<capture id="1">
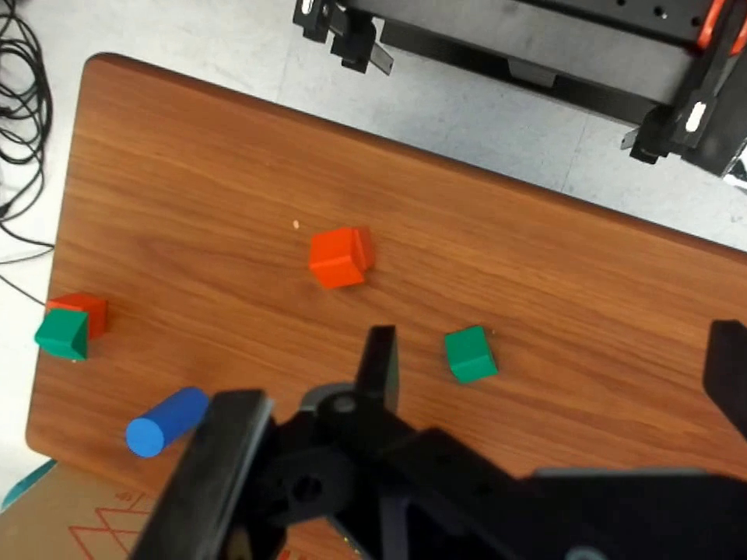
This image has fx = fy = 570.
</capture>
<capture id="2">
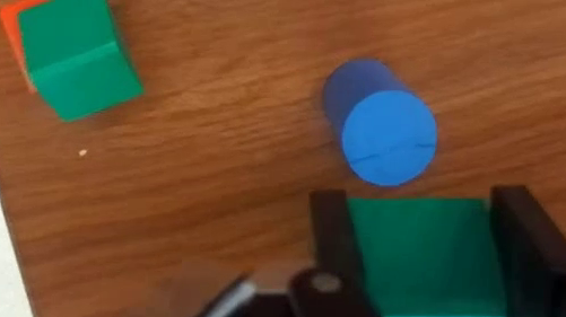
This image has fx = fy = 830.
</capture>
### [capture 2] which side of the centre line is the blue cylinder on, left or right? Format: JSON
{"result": "right"}

